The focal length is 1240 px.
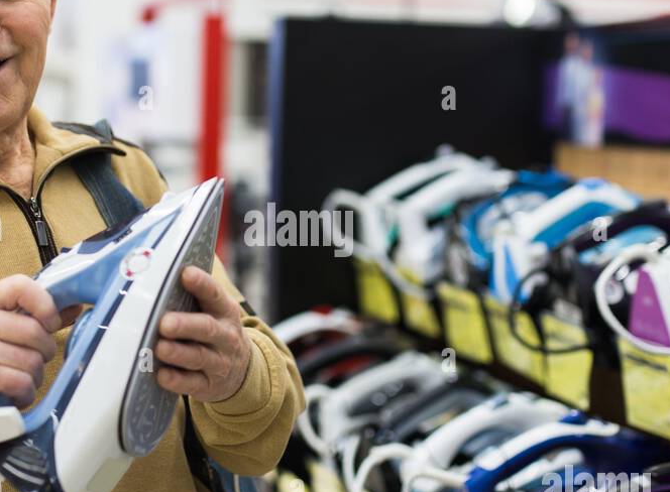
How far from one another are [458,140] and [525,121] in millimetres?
187

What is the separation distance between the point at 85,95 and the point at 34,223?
29.3 ft

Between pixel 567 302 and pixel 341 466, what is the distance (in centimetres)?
68

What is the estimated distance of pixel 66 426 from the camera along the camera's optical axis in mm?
1114

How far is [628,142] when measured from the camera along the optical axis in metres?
2.80

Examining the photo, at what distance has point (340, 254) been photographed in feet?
10.0

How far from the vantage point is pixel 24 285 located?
1.11 m

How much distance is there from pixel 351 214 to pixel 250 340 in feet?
5.52

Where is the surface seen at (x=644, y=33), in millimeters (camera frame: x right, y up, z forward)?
(670, 460, 2721)

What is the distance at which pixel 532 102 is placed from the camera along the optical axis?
3129mm

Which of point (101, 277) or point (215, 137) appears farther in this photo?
point (215, 137)

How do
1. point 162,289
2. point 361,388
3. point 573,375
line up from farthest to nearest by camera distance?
point 361,388 → point 573,375 → point 162,289

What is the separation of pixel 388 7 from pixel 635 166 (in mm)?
9616

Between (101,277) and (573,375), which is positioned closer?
(101,277)

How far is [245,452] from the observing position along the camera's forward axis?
138 cm

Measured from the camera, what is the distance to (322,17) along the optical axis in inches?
116

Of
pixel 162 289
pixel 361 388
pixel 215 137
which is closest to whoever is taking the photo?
pixel 162 289

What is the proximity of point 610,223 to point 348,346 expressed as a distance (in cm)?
91

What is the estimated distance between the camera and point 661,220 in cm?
211

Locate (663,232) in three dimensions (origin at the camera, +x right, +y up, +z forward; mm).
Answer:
(555, 23, 2112)

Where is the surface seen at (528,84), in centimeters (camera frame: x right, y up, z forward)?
(48, 40, 312)

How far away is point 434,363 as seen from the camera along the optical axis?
8.98 feet
